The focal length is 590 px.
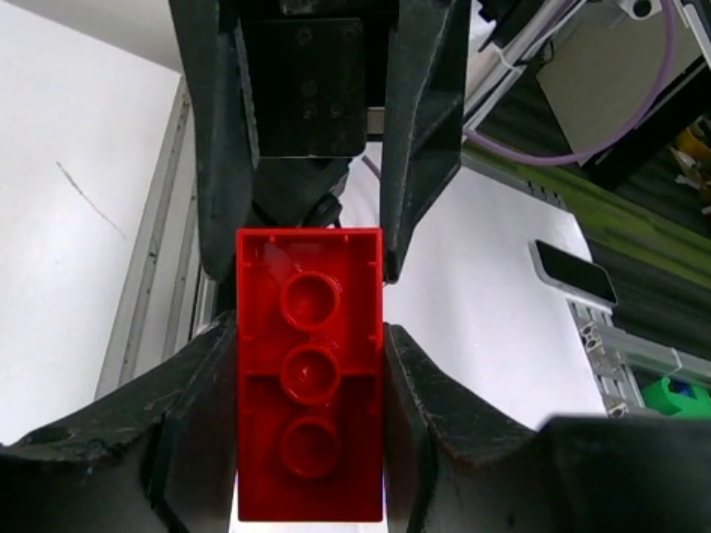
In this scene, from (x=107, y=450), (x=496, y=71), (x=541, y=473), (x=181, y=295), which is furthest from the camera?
(x=496, y=71)

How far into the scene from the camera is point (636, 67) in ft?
11.08

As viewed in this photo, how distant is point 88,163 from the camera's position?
1.820ft

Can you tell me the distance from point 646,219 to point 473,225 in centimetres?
333.2

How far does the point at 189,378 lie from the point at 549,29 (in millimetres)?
732

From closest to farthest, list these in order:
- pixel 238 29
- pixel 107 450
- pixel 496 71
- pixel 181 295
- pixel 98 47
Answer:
pixel 107 450
pixel 238 29
pixel 181 295
pixel 98 47
pixel 496 71

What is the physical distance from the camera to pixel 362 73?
0.654ft

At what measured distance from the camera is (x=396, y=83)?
160mm

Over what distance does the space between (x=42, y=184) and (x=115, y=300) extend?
0.13m

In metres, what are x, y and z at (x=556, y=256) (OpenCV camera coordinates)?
(0.295, -0.014, 0.878)

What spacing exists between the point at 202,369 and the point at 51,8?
2.361 ft

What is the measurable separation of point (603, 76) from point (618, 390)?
3308 mm

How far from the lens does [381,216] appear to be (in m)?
0.16

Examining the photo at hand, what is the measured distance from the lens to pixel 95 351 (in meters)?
0.45

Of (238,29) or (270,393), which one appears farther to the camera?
(238,29)

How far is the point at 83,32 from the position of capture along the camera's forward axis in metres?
0.68

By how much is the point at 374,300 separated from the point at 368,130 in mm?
102

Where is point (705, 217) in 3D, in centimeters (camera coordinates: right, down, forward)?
(251.0, -35.0, 429.0)

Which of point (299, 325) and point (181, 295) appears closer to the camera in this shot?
point (299, 325)

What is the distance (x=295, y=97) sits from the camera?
0.674 feet

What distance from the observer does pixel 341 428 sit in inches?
5.05

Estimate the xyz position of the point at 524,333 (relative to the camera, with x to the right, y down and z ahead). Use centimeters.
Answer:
(21.0, 8.3, 74.0)

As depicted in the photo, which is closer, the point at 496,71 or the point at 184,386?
the point at 184,386
